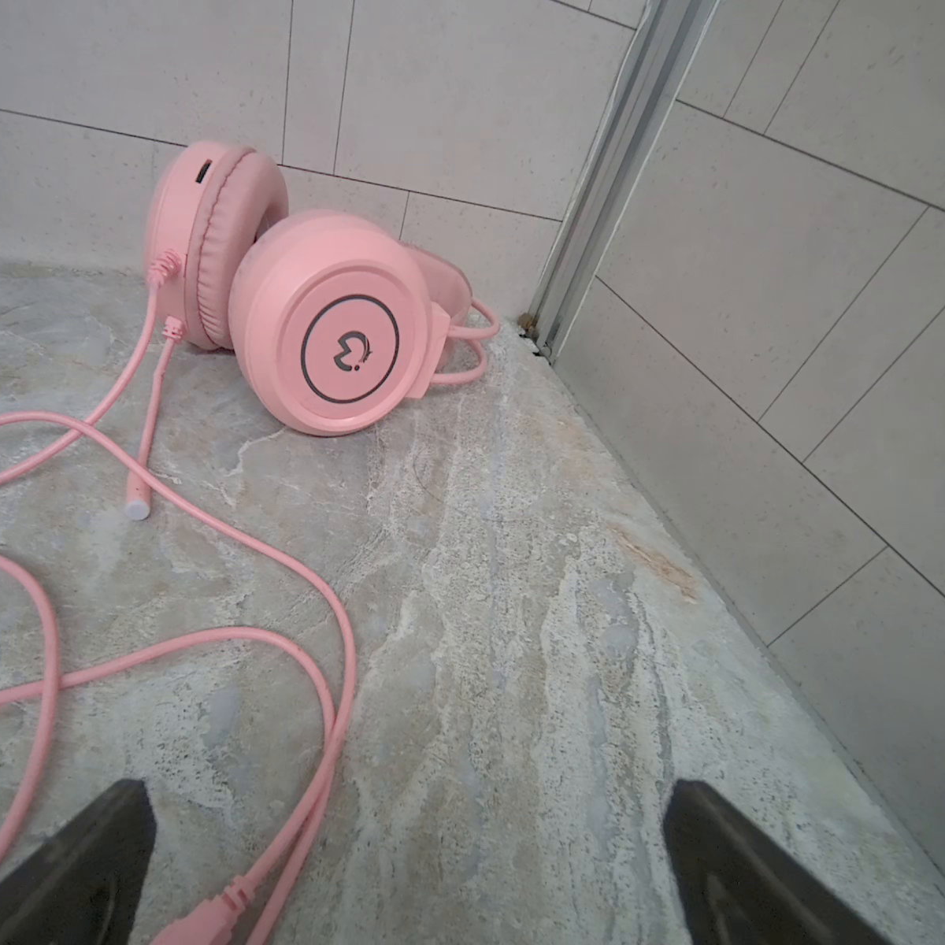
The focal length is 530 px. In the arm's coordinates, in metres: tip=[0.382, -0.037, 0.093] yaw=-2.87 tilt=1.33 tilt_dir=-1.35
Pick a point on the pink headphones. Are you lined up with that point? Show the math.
Pink headphones: at (338, 309)
Going straight down, the gripper lands at: (334, 940)
Error right in the picture ≈ -0.027 m
Error up in the picture ≈ 0.202 m
Picture right, in the arm's axes = (cos(yaw), sin(yaw)) = (cos(-2.87), sin(-2.87)) = (-0.963, -0.268)
Picture up, in the arm's axes = (-sin(yaw), cos(yaw)) = (0.268, -0.963)
Move = error right * picture right + error up * picture up = -0.027 * (-0.963, -0.268) + 0.202 * (0.268, -0.963) = (0.080, -0.187) m
Target = tip + move = (0.382, -0.037) + (0.080, -0.187) = (0.462, -0.224) m
Distance to move = sqrt(0.080^2 + (-0.187)^2) = 0.203 m
Lined up (within 0.02 m)? 0.203 >= 0.02, so no
